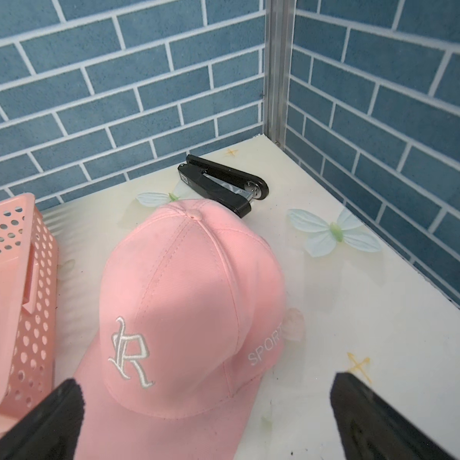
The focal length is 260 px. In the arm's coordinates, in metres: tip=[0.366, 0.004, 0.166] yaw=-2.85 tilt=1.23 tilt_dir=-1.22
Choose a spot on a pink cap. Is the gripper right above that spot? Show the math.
Pink cap: at (180, 303)
Where the gripper would land: (232, 448)
Gap right in the image ≈ -0.025 m
Gap up in the image ≈ 0.066 m
Image right, in the arm's axes = (cos(yaw), sin(yaw)) = (cos(-2.85), sin(-2.85)) = (-0.958, -0.287)
Image up, in the arm's axes = (-sin(yaw), cos(yaw)) = (0.287, -0.958)
Move = gap right × image right + gap up × image up = -0.025 × (-0.958, -0.287) + 0.066 × (0.287, -0.958) = (0.043, -0.056) m
Goal = tip + move = (0.366, 0.004) + (0.043, -0.056) = (0.409, -0.052) m
Distance to move = √(0.043² + (-0.056)²) = 0.071 m
Lined up (within 0.02 m)? 0.071 ≥ 0.02, so no
